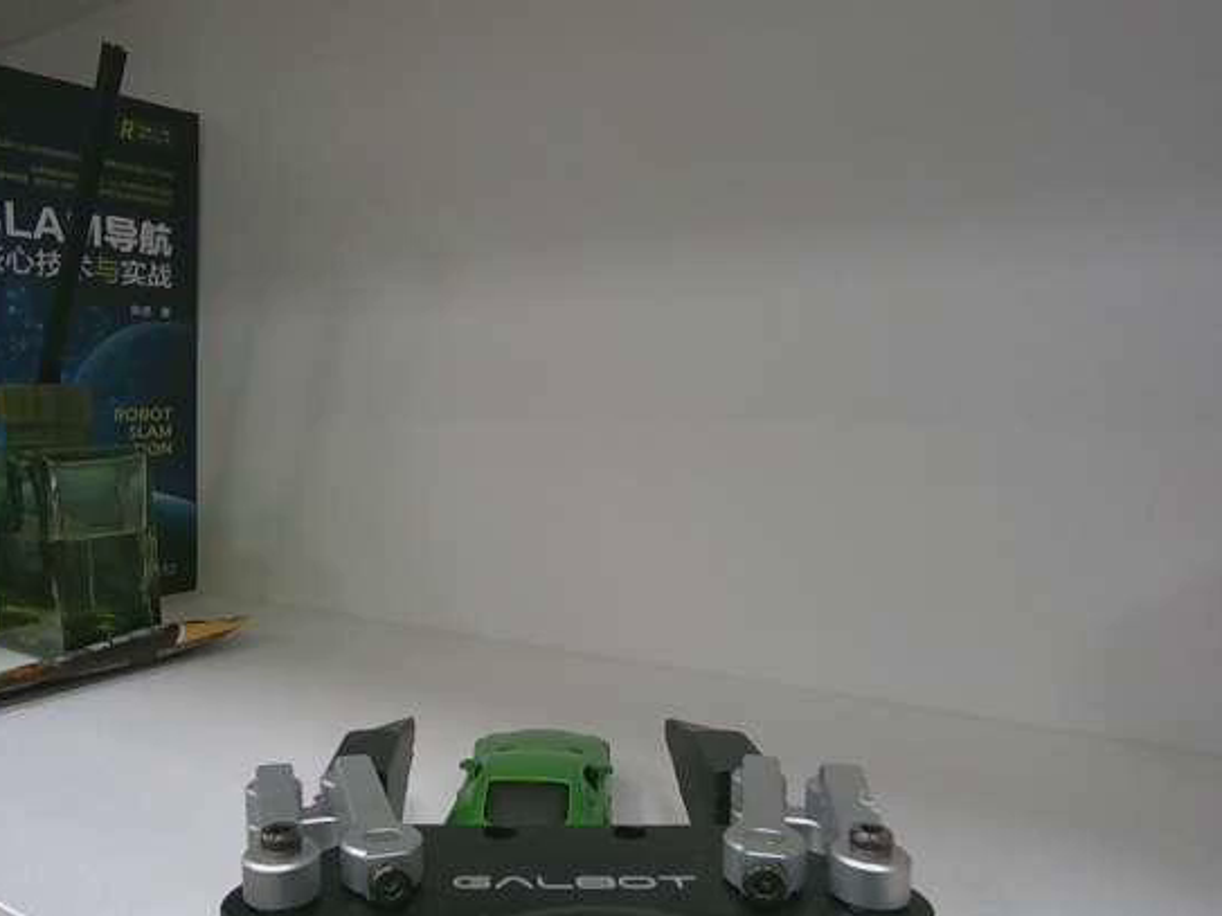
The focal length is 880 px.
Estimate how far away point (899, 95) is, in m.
0.285
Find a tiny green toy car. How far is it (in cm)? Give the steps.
Location: (527, 777)
Endpoints: (466, 777), (606, 777)
Apparent size = 606 − 466 = 140 px
Physical size ≈ 3.4 cm
Depth = focal length × physical size / apparent size = 880 × 3.4 / 140 = 21.4 cm
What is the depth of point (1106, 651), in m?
0.275
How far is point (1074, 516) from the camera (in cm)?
27.5
